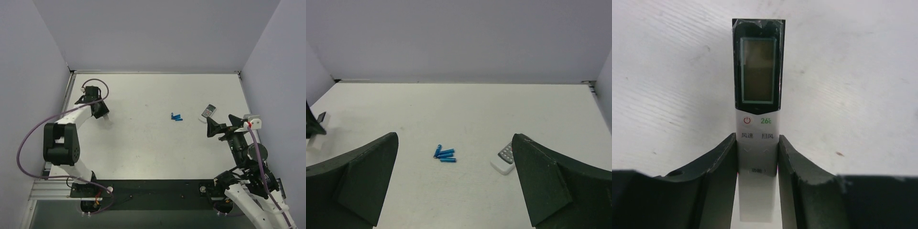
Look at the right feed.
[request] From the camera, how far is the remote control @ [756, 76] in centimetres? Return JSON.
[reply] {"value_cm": 11.0}
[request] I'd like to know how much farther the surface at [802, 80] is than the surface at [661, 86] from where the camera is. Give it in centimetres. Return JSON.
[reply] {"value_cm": 3.0}
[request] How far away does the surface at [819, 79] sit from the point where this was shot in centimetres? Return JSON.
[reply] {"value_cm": 20.1}
